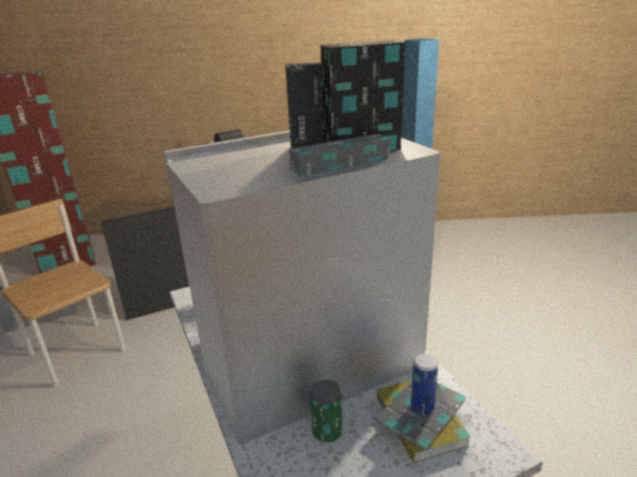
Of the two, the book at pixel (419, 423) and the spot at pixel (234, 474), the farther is the spot at pixel (234, 474).
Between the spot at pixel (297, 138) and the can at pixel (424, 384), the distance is 587 mm.
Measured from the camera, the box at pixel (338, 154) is 932 mm away.
